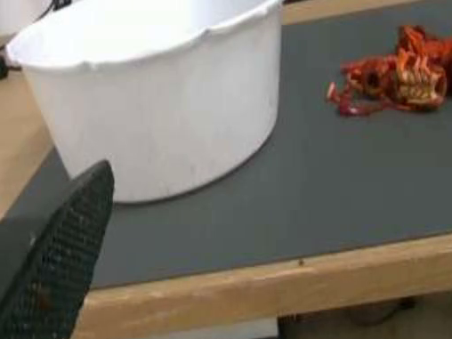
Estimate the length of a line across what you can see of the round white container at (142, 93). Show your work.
True size ≈ 17.7 cm
Endpoints: (46, 125), (281, 47)
Apparent size = √((281 − 46)² + (125 − 47)²) = 248 px
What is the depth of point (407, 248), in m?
0.247
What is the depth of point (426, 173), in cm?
29.9
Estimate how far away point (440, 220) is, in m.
0.261
